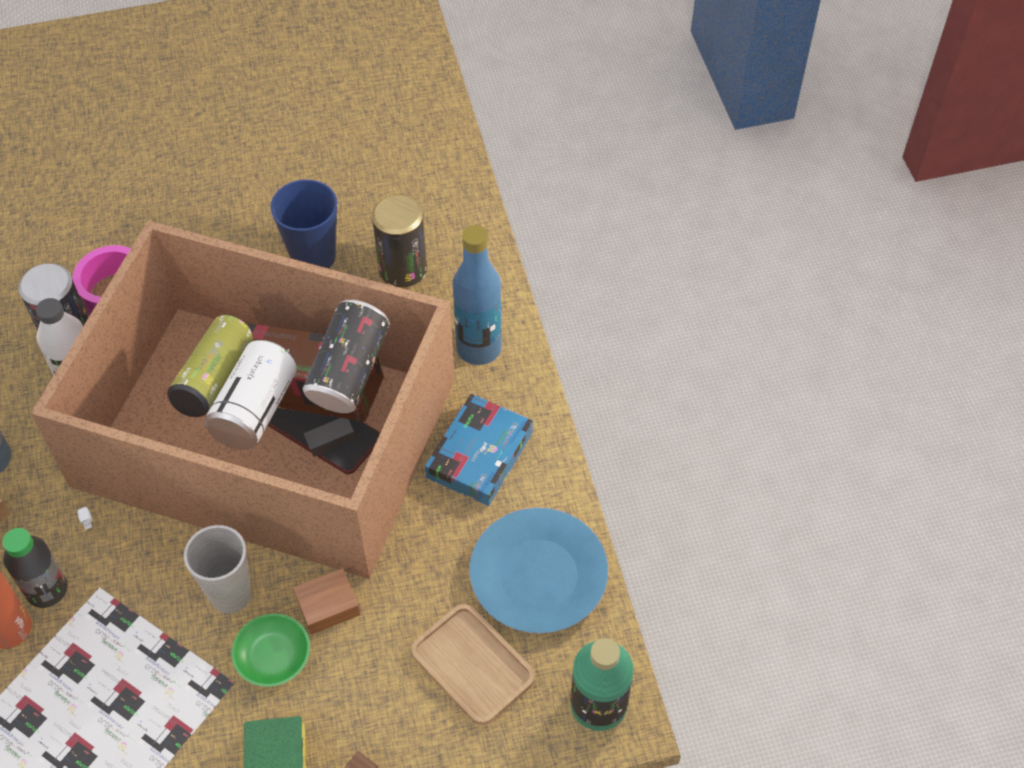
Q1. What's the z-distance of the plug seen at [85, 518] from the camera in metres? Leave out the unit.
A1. 1.78

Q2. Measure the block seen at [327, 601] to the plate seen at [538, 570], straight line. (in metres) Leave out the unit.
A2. 0.25

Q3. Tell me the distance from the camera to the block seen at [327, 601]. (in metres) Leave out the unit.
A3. 1.70

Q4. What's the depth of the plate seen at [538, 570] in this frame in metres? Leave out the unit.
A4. 1.75

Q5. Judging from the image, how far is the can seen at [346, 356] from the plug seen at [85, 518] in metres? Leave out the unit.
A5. 0.38

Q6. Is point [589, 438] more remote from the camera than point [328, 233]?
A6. Yes

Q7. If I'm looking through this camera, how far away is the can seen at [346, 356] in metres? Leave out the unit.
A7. 1.71

